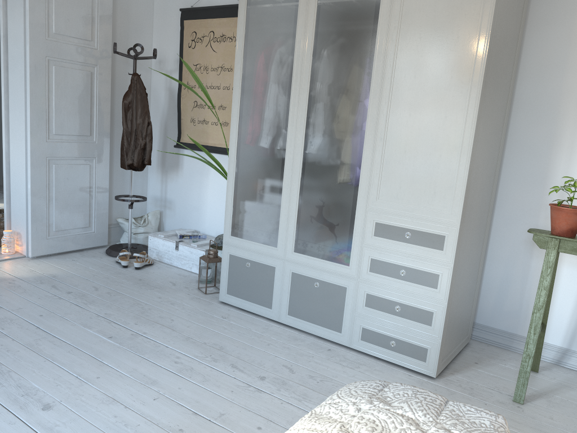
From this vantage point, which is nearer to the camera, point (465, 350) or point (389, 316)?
point (389, 316)

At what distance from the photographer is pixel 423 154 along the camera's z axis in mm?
2365

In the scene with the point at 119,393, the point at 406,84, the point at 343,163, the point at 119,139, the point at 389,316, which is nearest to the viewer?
the point at 119,393

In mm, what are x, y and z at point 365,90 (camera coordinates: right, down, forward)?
(815, -1421, 5255)

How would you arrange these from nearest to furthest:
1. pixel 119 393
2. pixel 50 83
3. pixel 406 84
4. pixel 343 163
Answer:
pixel 119 393, pixel 406 84, pixel 50 83, pixel 343 163

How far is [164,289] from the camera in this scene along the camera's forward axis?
11.1ft

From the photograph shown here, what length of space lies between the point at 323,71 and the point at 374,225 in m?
3.27

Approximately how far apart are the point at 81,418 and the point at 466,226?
1.87 metres

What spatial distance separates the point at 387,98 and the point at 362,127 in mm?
2802

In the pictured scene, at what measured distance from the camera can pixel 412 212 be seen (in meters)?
2.42

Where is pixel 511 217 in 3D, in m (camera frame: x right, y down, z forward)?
(1.28, -0.05, 2.86)

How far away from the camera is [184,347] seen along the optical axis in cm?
255

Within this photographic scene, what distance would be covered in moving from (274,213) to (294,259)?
9.10 feet

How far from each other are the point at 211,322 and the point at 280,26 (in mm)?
4208

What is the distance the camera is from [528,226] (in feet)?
9.25

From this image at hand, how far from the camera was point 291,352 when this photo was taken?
8.58ft

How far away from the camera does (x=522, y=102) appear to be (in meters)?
2.77

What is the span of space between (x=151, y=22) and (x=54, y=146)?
1438mm

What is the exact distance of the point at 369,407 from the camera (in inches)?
41.5

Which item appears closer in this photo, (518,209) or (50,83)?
(518,209)

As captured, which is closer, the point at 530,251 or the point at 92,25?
the point at 530,251

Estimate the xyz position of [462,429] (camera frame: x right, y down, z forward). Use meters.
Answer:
(0.34, 0.40, 0.99)

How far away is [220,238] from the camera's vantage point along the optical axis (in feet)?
12.0
